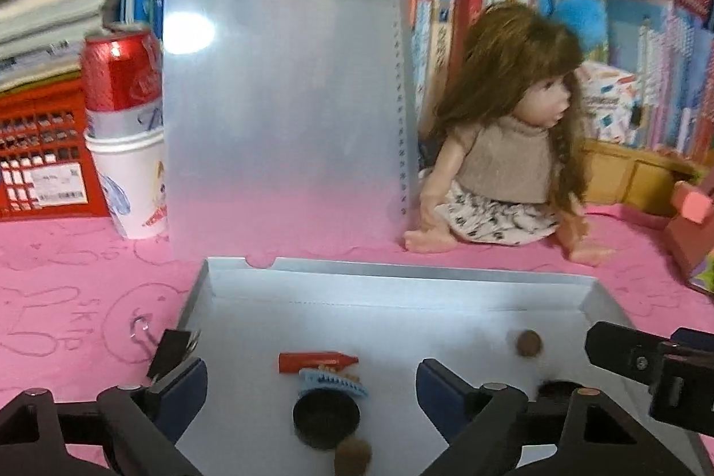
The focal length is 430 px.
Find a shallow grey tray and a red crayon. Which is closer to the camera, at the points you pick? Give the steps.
Shallow grey tray: at (374, 291), depth ~ 29.0 cm
Red crayon: at (316, 360), depth ~ 24.3 cm
Depths: 24.3 < 29.0
Answer: red crayon
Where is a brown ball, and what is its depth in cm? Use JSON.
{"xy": [352, 459], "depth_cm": 18.6}
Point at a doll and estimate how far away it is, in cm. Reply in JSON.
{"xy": [499, 170], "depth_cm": 37.0}
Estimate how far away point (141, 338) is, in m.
0.261
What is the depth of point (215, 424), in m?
0.207
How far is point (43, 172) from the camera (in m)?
0.362
